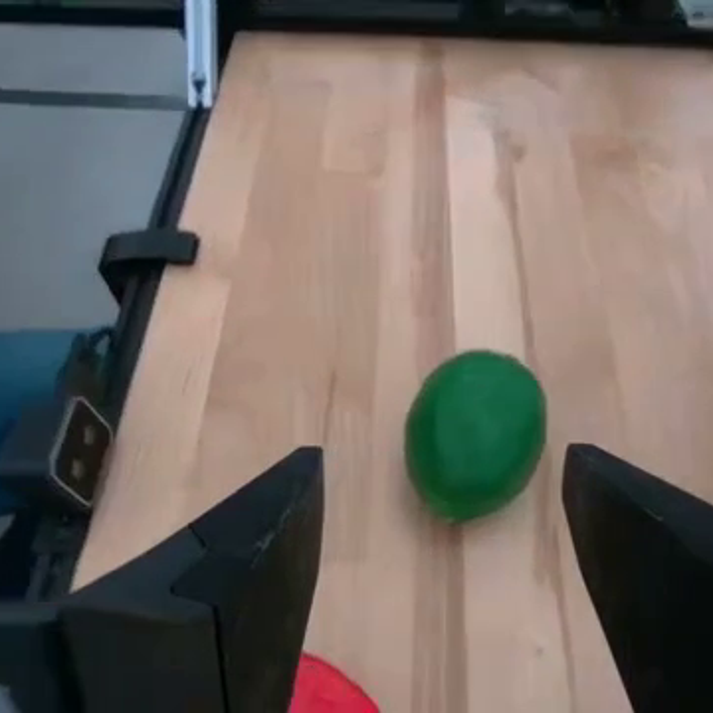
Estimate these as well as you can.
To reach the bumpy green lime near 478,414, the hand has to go right.
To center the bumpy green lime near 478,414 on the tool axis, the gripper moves 0.03 metres to the right and 0.07 metres down.
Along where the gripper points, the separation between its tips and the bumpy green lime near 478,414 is 0.17 metres.
